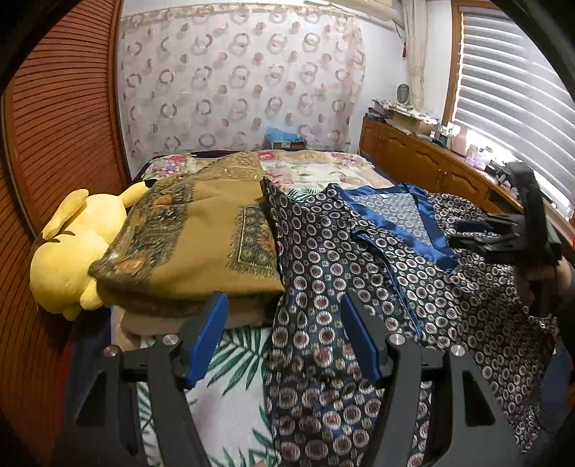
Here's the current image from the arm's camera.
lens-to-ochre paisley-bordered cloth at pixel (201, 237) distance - 0.192m.
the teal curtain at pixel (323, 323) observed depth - Not in this picture.
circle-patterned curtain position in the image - (244, 83)
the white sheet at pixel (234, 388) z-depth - 0.141m.
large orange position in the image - Not in frame.
